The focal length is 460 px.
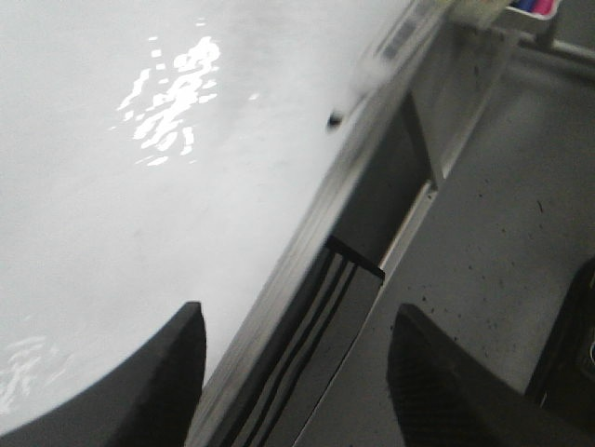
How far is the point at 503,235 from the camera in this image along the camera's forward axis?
1.019 metres

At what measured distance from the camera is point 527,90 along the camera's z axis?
3.575 feet

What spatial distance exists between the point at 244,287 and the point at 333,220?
6.6 cm

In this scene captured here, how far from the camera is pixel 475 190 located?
3.497 feet

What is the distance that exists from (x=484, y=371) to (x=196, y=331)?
5.9 cm

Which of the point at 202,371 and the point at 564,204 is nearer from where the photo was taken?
the point at 202,371

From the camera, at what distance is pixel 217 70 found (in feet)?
0.794

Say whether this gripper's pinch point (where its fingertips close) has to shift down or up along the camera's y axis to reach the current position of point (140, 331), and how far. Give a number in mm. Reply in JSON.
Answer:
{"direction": "down", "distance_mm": 35}

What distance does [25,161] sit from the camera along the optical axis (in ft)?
0.698

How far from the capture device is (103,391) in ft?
0.242

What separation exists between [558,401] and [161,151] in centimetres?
86.2

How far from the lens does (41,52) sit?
8.18 inches

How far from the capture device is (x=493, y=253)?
1016 mm

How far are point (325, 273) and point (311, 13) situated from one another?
0.789 ft

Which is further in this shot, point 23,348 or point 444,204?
point 444,204

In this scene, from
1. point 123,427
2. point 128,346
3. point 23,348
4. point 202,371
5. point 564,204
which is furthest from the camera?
point 564,204

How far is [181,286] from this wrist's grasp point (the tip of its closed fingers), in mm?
151

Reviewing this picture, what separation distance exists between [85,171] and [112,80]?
4.6 cm

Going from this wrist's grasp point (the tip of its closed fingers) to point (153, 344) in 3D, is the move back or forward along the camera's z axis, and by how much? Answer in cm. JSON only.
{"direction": "back", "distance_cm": 2.7}

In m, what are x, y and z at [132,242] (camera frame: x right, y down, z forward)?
(-0.086, 0.019, 0.238)

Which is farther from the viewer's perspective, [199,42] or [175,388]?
[199,42]

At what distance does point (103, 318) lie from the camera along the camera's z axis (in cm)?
23.9

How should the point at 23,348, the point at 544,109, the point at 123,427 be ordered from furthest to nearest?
1. the point at 544,109
2. the point at 23,348
3. the point at 123,427

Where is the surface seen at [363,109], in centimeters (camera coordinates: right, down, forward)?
(4.0, -5.8, 27.9)

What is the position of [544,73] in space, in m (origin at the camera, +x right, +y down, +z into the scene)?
(0.578, -0.309, 1.088)

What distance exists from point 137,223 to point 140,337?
63mm

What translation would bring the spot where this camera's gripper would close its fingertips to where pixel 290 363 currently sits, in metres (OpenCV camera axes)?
(-0.007, 0.122, 0.333)
